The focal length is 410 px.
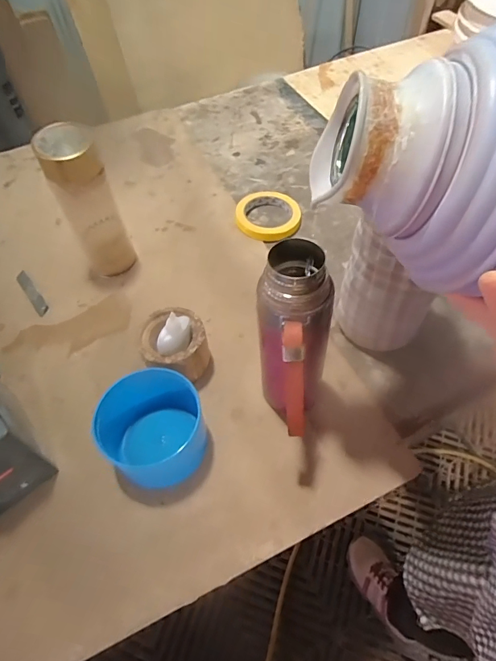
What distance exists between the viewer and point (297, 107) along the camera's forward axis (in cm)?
84.2

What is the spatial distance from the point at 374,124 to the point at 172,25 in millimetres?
1818

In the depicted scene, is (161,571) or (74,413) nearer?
(161,571)

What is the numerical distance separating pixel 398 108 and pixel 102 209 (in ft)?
1.316

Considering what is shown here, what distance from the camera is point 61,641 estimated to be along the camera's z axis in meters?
0.356

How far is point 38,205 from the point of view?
712mm

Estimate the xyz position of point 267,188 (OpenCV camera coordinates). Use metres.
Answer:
(0.034, -0.248, 0.706)

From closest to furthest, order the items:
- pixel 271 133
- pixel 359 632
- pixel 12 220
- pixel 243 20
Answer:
1. pixel 12 220
2. pixel 271 133
3. pixel 359 632
4. pixel 243 20

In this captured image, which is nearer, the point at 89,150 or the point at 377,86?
the point at 377,86

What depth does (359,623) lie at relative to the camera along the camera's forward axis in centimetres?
94.1

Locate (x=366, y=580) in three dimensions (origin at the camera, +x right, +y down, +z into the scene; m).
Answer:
(0.283, 0.596, 0.966)

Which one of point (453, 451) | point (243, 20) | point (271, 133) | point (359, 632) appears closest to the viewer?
point (271, 133)

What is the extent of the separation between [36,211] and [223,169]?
0.337 meters

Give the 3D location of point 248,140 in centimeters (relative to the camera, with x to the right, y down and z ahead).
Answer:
(0.2, -36.8, 78.6)

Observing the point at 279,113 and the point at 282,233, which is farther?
the point at 279,113

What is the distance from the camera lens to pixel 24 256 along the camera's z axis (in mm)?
637

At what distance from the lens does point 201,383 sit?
0.507 meters

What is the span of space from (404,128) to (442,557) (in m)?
0.459

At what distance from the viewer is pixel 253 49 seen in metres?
1.792

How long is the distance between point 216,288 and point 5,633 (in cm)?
43.0

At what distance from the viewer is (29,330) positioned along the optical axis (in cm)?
55.2

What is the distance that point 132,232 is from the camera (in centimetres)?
64.6

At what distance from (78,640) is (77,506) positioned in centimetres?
11.5
